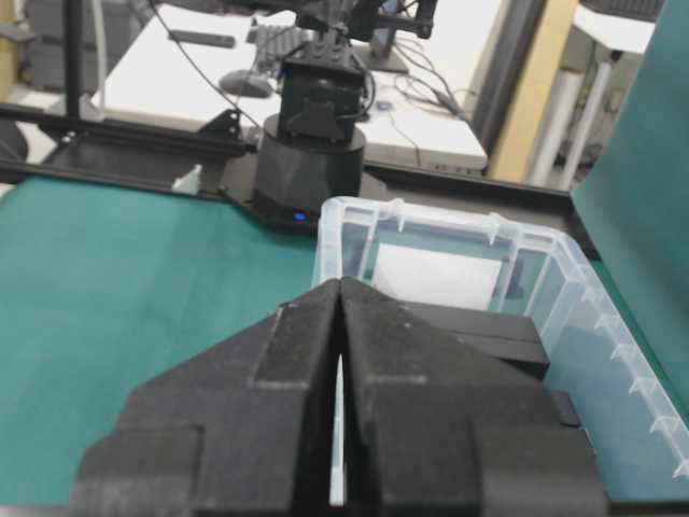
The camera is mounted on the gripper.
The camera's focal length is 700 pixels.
Question: Which one is deeper in the image, the spot at pixel (135, 186) or the spot at pixel (58, 381)?
Answer: The spot at pixel (135, 186).

Question: Which one is deeper in the image, the spot at pixel (399, 154) or the spot at pixel (531, 77)?
Answer: The spot at pixel (531, 77).

Question: Which one is deeper in the image, the spot at pixel (134, 203) or the spot at pixel (18, 345)?
Answer: The spot at pixel (134, 203).

Question: What depth does the camera see the spot at pixel (662, 64) at?
Answer: Roughly 65.5 centimetres.

Question: How far is the spot at pixel (531, 77) to the spot at pixel (134, 203)?
Answer: Roughly 117.5 centimetres.

